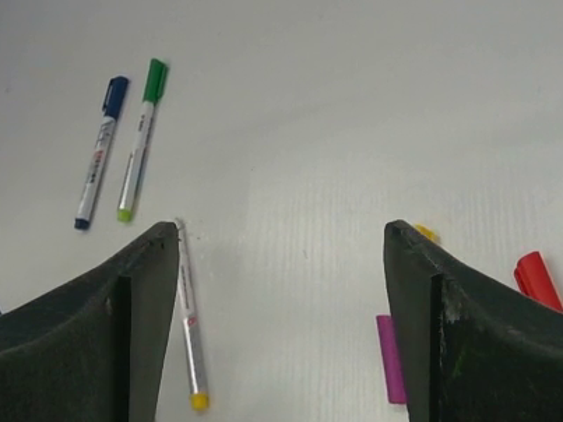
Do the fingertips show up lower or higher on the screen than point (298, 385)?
The fingertips are higher in the shot.
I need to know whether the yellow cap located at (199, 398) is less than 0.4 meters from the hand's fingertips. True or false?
True.
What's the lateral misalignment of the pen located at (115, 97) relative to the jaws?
14.6 centimeters left, roughly.
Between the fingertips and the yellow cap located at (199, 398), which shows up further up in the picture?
In the picture, the fingertips appear further up.
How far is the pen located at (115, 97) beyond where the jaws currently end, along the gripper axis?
Roughly 27.0 centimeters.
